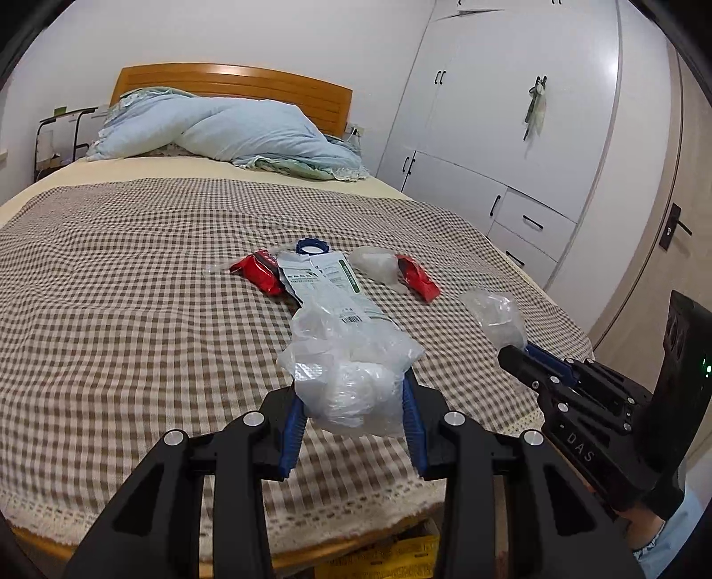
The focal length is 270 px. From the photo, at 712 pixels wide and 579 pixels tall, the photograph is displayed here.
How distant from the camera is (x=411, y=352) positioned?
111 millimetres

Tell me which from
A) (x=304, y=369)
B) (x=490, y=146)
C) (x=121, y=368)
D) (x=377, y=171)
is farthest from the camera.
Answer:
(x=377, y=171)

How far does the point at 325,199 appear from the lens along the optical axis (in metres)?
0.752

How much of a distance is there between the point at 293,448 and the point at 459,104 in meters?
1.925

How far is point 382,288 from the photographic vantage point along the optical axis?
420 mm

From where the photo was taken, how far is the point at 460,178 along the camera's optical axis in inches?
56.28

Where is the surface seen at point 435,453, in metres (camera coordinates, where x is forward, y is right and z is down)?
(0.064, 0.023, 0.042)

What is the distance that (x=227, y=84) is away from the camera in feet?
4.117

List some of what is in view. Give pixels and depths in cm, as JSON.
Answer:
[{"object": "plastic bag wad", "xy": [352, 383], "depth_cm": 9.4}]

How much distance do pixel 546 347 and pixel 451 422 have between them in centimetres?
48.5

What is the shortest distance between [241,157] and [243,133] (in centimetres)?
10.7

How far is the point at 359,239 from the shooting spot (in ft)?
1.739

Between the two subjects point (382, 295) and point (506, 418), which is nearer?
point (506, 418)

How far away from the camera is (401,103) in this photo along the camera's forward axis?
1.843 m

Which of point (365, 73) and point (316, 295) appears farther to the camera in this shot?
point (365, 73)

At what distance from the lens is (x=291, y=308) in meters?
0.315

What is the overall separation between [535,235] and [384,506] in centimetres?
130.4

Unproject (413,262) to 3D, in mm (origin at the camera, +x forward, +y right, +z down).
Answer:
(441, 100, -61)
